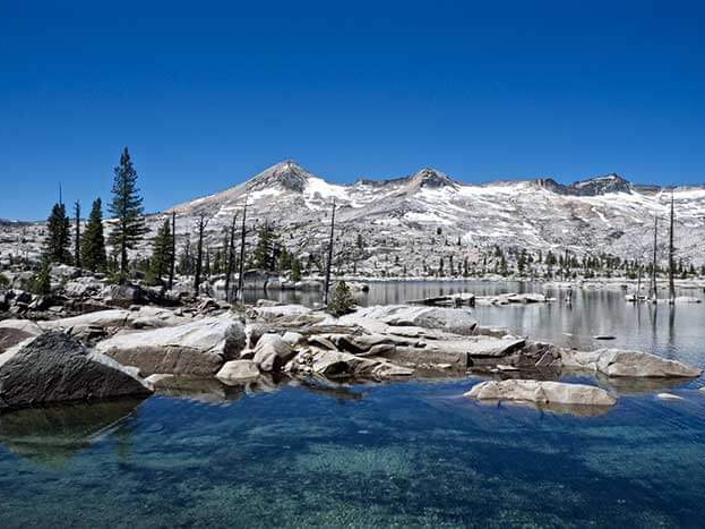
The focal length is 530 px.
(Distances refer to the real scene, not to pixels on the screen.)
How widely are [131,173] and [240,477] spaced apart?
7264 centimetres

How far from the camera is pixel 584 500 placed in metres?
12.0

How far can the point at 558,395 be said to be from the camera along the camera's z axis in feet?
66.1

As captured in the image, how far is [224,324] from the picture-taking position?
2752 centimetres

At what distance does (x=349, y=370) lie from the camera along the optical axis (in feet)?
85.9

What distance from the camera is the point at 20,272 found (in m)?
79.8

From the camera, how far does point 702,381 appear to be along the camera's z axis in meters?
24.5

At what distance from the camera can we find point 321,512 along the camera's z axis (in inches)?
444

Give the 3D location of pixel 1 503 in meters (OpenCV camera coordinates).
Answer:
(-7.52, 5.13, 11.36)

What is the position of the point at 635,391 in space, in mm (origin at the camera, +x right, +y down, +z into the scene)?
(11969, 5372, 22432)

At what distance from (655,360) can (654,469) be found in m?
13.7

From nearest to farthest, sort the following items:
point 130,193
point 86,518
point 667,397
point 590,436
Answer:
point 86,518, point 590,436, point 667,397, point 130,193

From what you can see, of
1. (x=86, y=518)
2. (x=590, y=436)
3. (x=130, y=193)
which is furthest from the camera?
(x=130, y=193)

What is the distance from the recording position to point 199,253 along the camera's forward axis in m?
78.3

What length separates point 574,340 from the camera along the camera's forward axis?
126ft

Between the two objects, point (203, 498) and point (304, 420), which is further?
point (304, 420)

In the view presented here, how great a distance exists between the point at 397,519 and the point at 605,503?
15.8 ft

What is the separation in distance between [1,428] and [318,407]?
1028 centimetres

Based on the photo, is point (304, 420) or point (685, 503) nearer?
point (685, 503)

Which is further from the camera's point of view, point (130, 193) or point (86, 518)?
point (130, 193)

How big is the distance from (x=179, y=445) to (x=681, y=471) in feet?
44.7

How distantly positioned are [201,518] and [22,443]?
7874mm

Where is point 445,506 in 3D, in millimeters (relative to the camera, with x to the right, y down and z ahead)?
(2029, 5299, 11586)
